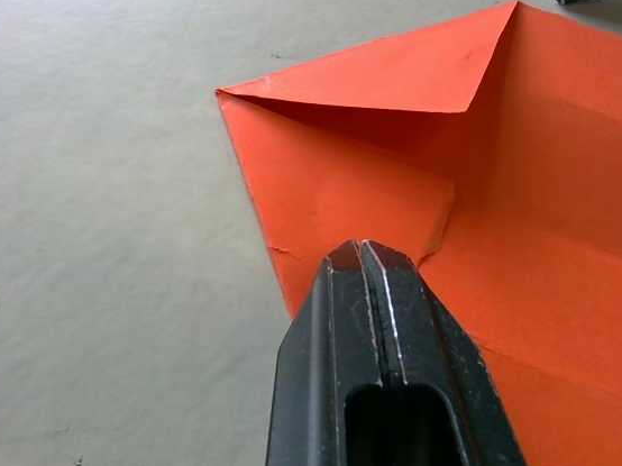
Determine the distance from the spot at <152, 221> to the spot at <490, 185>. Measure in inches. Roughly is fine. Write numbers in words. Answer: three inches
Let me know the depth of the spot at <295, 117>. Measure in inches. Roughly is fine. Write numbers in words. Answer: five inches
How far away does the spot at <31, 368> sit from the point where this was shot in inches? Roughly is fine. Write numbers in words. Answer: three inches
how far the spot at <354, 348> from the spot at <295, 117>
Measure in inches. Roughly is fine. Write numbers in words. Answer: three inches
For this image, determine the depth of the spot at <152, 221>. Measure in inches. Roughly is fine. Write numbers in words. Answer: four inches
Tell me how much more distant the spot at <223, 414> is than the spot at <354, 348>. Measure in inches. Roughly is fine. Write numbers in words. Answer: one inch
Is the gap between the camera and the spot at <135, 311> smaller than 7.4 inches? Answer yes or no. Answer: yes
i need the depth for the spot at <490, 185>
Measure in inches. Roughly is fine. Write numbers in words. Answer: five inches
